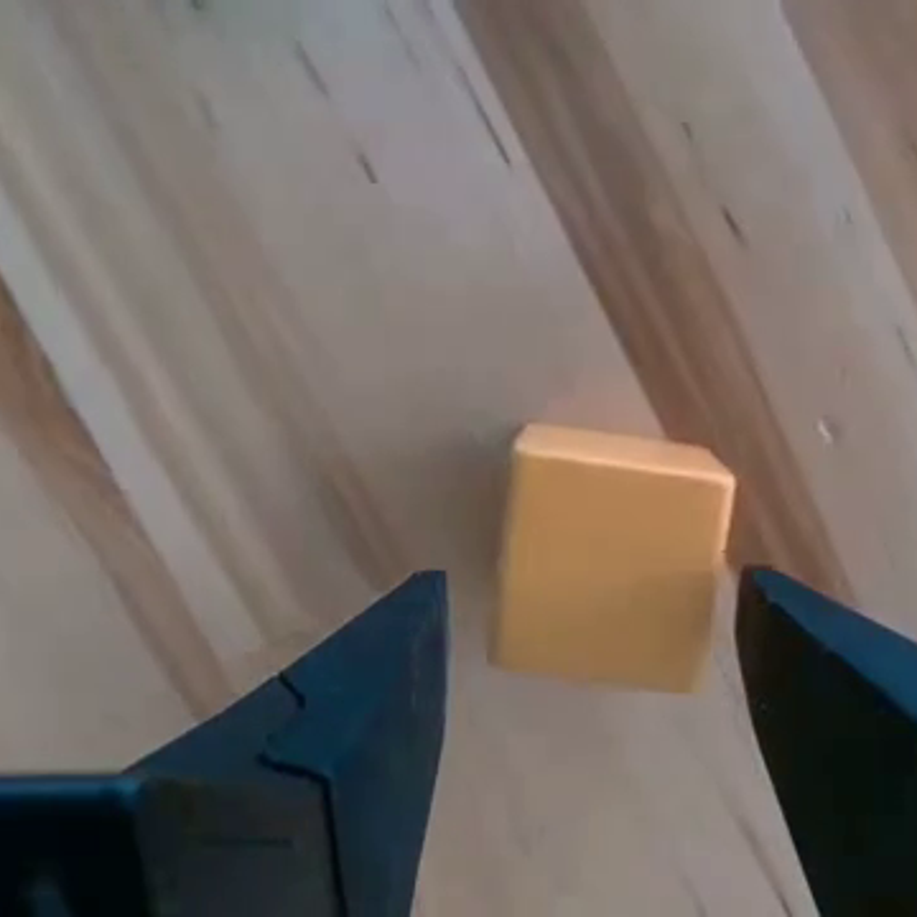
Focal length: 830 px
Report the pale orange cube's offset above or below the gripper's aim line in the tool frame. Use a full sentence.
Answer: In the wrist camera image, the vertical offset of the pale orange cube from the gripper's pointing line is 1.3 cm up.
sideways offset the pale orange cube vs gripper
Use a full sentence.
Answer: Relative to the jaws, the side-to-side position of the pale orange cube is 0.3 cm to the right.
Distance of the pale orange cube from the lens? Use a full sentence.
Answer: Seen from the camera, the pale orange cube lies at a depth of 10.8 cm.
